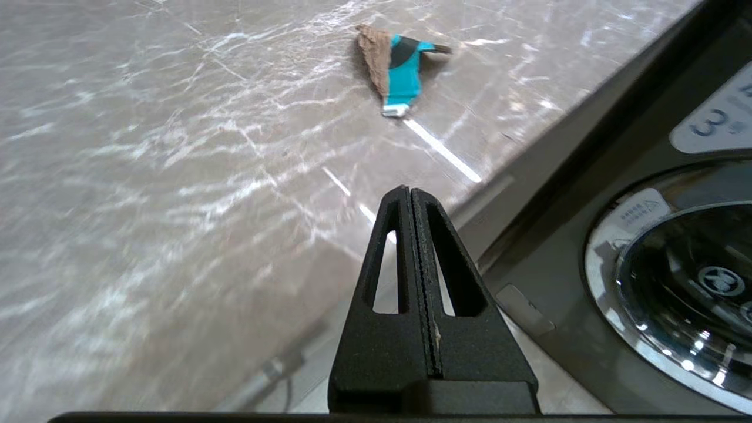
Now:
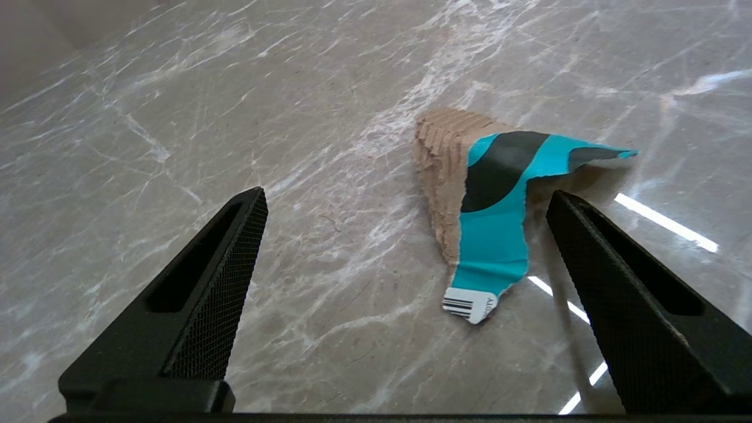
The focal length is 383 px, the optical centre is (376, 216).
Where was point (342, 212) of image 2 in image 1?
[298, 56]
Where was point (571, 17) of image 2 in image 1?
out of view
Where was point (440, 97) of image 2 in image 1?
[357, 14]
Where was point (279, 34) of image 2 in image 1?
out of view
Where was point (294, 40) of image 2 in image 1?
out of view
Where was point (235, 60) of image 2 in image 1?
out of view
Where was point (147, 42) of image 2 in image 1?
out of view
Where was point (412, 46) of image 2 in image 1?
out of view
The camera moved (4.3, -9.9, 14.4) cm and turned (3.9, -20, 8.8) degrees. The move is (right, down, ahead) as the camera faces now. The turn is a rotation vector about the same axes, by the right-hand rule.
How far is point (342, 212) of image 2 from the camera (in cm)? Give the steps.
In image 1: (298, 56)
Lens distortion: small
Without the rotation = (298, 56) rotated by (-3.9, 20, -8.8) degrees = (412, 92)
Shift in y = 92 - 212 = -120 px
Pixels from centre = 92 - 216 = -124 px
Depth = (focal length × move down - pixels from centre × move ahead) / shift = (383 × (-9.9) - (-124) × 14.4) / (-120) = (-3791.7 - (-1785.6)) / (-120) = -2006.1 / (-120) = 16.7 cm
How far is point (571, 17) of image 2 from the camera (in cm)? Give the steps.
In image 1: out of view, so can't triangulate
Estimated depth ≈ 20.1 cm
